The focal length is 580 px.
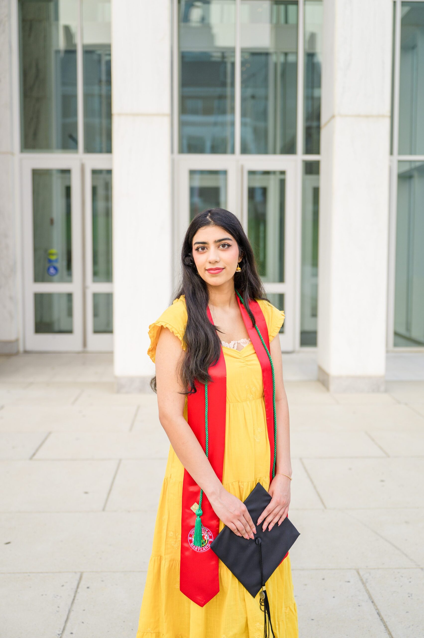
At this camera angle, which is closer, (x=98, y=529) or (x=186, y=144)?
(x=98, y=529)

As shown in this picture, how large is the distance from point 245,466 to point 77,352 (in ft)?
27.5

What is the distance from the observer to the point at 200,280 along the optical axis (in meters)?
2.13

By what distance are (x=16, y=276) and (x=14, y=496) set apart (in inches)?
250

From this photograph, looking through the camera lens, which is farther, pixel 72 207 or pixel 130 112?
pixel 72 207

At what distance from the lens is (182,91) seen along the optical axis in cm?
1001

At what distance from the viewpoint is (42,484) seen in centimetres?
423

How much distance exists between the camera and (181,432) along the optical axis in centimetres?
192

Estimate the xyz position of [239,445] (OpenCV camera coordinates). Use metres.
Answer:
(0.10, 0.44, 2.01)

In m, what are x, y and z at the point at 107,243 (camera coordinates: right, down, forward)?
(-1.82, -1.32, 10.06)

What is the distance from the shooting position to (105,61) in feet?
32.6

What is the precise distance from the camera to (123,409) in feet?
20.5

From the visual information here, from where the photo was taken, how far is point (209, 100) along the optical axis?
10031mm

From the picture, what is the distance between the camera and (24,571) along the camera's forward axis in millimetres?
3047

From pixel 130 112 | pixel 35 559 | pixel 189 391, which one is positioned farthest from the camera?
pixel 130 112

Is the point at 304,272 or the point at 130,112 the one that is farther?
the point at 304,272

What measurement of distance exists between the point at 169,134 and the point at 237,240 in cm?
504

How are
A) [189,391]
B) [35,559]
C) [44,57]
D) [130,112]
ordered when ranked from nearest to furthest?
[189,391] → [35,559] → [130,112] → [44,57]

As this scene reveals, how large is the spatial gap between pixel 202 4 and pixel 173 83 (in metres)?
1.46

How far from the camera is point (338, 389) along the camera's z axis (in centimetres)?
696

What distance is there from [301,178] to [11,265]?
5.14 meters

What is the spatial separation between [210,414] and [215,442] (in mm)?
99

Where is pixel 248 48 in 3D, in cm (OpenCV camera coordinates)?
(62, -466, 997)
